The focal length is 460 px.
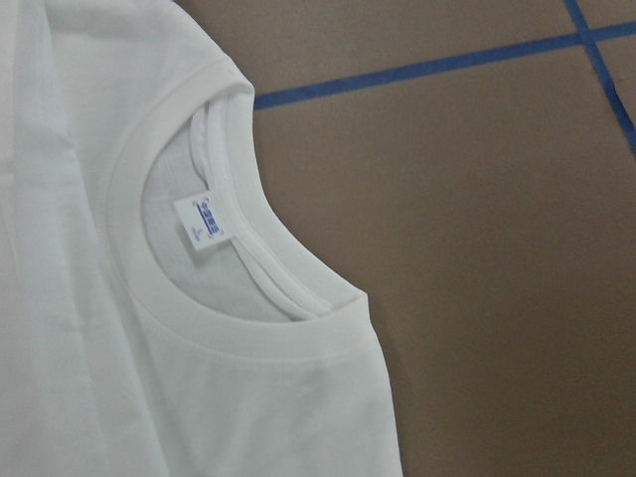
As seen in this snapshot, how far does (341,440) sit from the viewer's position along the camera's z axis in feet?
0.796

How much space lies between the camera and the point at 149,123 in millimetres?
278

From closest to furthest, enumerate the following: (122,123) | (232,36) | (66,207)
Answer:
(66,207), (122,123), (232,36)

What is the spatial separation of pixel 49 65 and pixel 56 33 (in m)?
0.024

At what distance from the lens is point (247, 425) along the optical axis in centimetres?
24.0

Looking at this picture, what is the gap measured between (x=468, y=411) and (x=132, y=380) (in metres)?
0.183

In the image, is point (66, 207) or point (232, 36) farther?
point (232, 36)

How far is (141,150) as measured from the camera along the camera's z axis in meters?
0.274

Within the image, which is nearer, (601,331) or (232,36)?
(601,331)

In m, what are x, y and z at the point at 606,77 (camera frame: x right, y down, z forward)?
(0.205, -0.114, 0.326)

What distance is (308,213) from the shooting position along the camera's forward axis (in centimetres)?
27.7

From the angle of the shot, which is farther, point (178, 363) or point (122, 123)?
point (122, 123)

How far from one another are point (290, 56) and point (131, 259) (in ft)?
0.538

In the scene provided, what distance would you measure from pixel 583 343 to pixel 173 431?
239 mm

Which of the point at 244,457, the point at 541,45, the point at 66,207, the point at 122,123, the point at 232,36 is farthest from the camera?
the point at 541,45

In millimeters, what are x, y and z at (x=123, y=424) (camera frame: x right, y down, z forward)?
(-98, 95, 231)

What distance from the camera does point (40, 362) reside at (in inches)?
9.17

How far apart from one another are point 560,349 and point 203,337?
8.19 inches

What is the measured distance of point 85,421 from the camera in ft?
0.751

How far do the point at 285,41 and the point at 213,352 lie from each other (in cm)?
20.4

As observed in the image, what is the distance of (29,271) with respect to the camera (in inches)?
9.55

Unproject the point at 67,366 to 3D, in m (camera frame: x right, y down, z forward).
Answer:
(-0.129, 0.066, 0.234)

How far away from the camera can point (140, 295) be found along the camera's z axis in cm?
25.0
